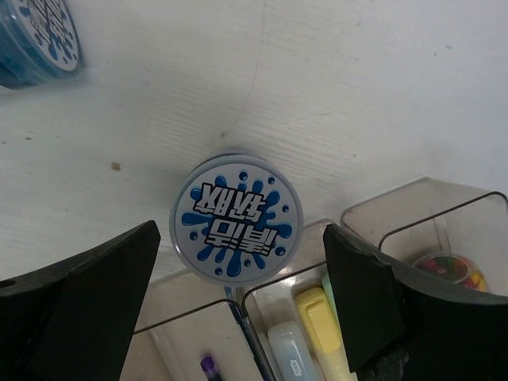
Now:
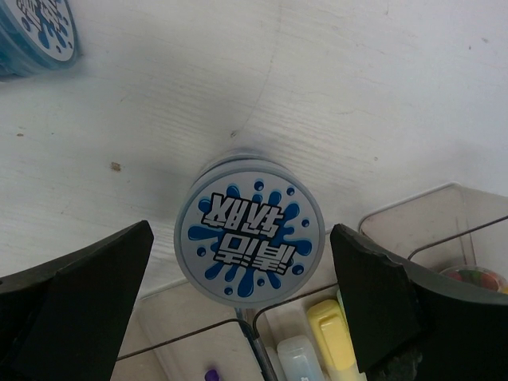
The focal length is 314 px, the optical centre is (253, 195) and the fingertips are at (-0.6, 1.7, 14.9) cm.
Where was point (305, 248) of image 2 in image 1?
[285, 232]
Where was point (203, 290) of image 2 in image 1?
[196, 271]
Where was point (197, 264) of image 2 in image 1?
[190, 247]
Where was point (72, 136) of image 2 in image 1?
[76, 139]
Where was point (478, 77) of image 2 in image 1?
[444, 80]
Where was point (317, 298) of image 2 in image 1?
[304, 286]
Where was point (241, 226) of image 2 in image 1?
[228, 212]
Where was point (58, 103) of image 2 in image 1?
[63, 109]
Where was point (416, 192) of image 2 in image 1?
[393, 185]
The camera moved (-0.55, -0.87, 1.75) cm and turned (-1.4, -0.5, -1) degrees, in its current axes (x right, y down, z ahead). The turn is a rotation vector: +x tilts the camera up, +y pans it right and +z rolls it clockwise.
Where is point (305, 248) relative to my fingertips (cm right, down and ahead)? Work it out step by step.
Same point in image 1: (285, 232)
Lens distortion: small
With the camera's turn undone = (285, 232) rotated by (1.4, 0.5, 1) degrees = (287, 225)
Shift in y = 225 - 248 = -23 px
Pixels from centre = 225 - 195 = 30 px
Depth = (focal length · move down - pixels from centre · move ahead) / shift = (314 · (-0.87) - 30 · 1.75) / (-23) = (-273.18 - 52.5) / (-23) = -325.68 / (-23) = 14.2 cm
Right of the camera = (x - centre x) · depth / focal length = (305 - 253) · 14.2 / 314 = 2.4 cm
Down from the camera = (y - centre y) · depth / focal length = (248 - 195) · 14.2 / 314 = 2.4 cm
From the fingertips = (right, down, depth) - fingertips = (2.4, 2.4, 14.2) - (-0.6, 1.7, 14.9) = (3.0, 0.7, -0.7) cm
Is that point where the fingertips would close? maybe
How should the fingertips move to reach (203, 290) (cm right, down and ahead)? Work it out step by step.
Same point in image 1: (196, 271)
Lens distortion: small
With the camera's turn undone = (196, 271) rotated by (1.4, 0.5, 1) degrees = (198, 262)
Shift in y = 262 - 290 = -28 px
Pixels from centre = 262 - 195 = 67 px
Depth = (focal length · move down - pixels from centre · move ahead) / shift = (314 · (-0.87) - 67 · 1.75) / (-28) = (-273.18 - 117.25) / (-28) = -390.43 / (-28) = 13.9 cm
Right of the camera = (x - centre x) · depth / focal length = (203 - 253) · 13.9 / 314 = -2.2 cm
Down from the camera = (y - centre y) · depth / focal length = (290 - 195) · 13.9 / 314 = 4.2 cm
From the fingertips = (right, down, depth) - fingertips = (-2.2, 4.2, 13.9) - (-0.6, 1.7, 14.9) = (-1.6, 2.5, -1.0) cm
Is that point where the fingertips would close? maybe
